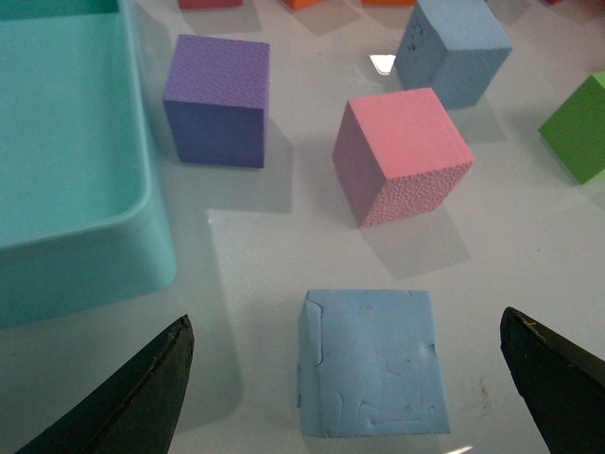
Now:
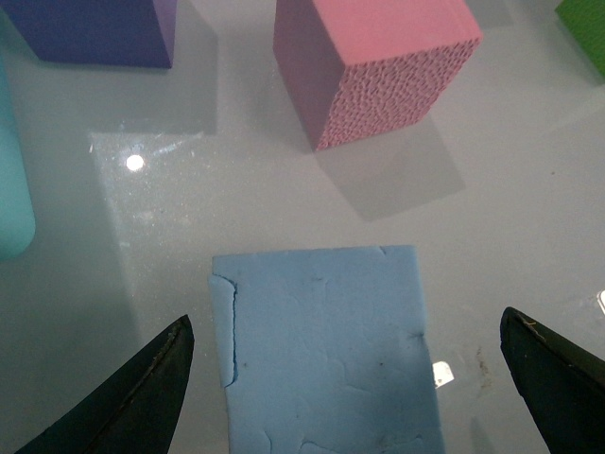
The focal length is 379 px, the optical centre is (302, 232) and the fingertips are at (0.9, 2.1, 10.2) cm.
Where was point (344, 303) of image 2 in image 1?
[385, 323]
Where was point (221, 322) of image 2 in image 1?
[314, 328]
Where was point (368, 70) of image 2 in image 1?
[400, 181]
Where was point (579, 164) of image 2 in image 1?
[558, 244]
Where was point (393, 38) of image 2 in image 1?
[416, 162]
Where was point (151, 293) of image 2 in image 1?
[245, 321]
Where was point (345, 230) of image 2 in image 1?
[381, 284]
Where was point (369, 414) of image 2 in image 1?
[400, 390]
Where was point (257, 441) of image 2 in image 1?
[335, 399]
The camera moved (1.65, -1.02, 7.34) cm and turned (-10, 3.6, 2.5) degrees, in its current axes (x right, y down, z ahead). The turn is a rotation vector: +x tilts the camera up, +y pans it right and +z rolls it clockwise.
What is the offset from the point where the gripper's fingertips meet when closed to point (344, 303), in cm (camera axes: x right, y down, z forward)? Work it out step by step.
Same point in image 1: (385, 323)
Lens distortion: small
With the camera's turn undone = (385, 323) rotated by (10, -3.6, -2.5) degrees = (361, 252)
Parallax in y = 252 − 303 = -51 px
Pixels from centre = 252 − 232 = 20 px
Depth = (focal length × move down − pixels from centre × move ahead) / parallax = (379 × (-1.02) − 20 × 7.34) / (-51) = (-386.58 − 146.8) / (-51) = -533.38 / (-51) = 10.5 cm
Right of the camera = (x − centre x) × depth / focal length = (344 − 302) × 10.5 / 379 = 1.2 cm
Down from the camera = (y − centre y) × depth / focal length = (303 − 232) × 10.5 / 379 = 2.0 cm
Offset = (right, down, depth) − fingertips = (1.2, 2.0, 10.5) − (0.9, 2.1, 10.2) = (0.3, -0.1, 0.3) cm
If I closed now, would that point be between the fingertips? yes
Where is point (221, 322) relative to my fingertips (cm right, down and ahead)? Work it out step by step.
Same point in image 1: (314, 328)
Lens distortion: small
With the camera's turn undone = (314, 328) rotated by (10, -3.6, -2.5) degrees = (293, 260)
Parallax in x = 293 − 221 = 72 px
Pixels from centre = 293 − 302 = -9 px
Depth = (focal length × move right − pixels from centre × move ahead) / parallax = (379 × 1.65 − (-9) × 7.34) / 72 = (625.35 − (-66.06)) / 72 = 691.41 / 72 = 9.6 cm
Right of the camera = (x − centre x) × depth / focal length = (221 − 302) × 9.6 / 379 = -2.1 cm
Down from the camera = (y − centre y) × depth / focal length = (322 − 232) × 9.6 / 379 = 2.3 cm
Offset = (right, down, depth) − fingertips = (-2.1, 2.3, 9.6) − (0.9, 2.1, 10.2) = (-3.0, 0.2, -0.6) cm
If I closed now, would that point be between the fingertips? maybe
